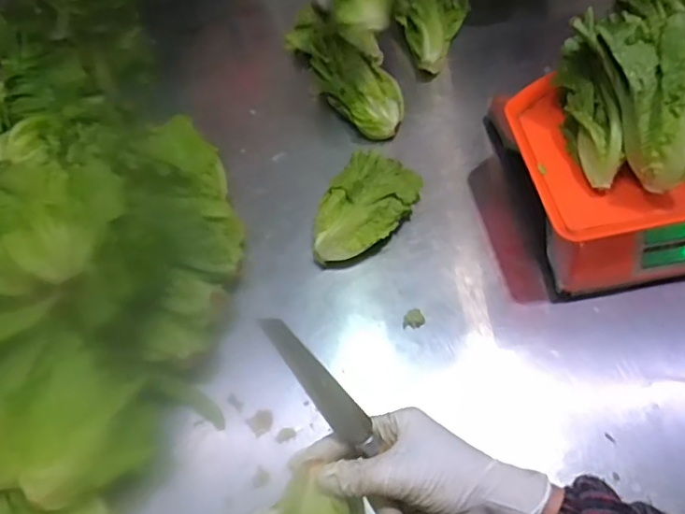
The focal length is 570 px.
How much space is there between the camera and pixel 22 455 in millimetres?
530

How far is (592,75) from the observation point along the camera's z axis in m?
0.611

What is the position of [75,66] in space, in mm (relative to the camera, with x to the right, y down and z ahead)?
(-390, -277, 835)

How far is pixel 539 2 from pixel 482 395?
0.703 meters

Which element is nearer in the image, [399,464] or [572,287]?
[399,464]

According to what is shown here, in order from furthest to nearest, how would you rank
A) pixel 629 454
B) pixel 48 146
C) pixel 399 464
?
pixel 48 146 > pixel 629 454 > pixel 399 464

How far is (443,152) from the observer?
81.0 cm

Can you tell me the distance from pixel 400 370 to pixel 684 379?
0.309 meters

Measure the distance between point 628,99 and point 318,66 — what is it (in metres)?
0.389

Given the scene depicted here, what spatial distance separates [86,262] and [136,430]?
0.179 metres

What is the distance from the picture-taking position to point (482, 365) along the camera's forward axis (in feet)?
2.135

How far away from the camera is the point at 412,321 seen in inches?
26.70

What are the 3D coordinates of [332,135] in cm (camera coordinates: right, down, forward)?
(-1.5, -17.6, 83.3)

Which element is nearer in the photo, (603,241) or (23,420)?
(23,420)

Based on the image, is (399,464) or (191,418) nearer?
(399,464)

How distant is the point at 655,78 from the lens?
54.1cm

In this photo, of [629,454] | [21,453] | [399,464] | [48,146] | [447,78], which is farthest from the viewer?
[447,78]

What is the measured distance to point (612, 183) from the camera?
601 millimetres

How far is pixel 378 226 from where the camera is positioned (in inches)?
27.24

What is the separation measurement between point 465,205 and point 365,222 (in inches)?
5.81

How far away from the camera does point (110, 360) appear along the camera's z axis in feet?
1.893

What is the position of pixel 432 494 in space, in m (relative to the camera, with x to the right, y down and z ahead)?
(0.061, 0.160, 0.386)

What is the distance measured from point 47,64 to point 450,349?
0.674 meters
